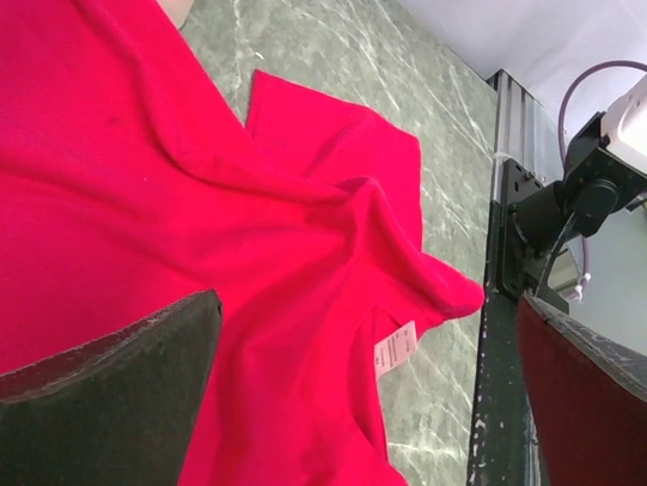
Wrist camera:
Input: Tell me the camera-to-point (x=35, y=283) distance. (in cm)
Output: 27.4
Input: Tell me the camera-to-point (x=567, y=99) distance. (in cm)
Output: 71.9
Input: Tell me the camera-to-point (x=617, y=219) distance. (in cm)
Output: 73.6
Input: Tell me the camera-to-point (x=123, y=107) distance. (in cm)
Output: 33.8
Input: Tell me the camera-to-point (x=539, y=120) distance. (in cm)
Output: 72.8
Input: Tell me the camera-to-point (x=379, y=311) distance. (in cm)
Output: 36.9
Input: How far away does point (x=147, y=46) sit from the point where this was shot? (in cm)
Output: 34.8
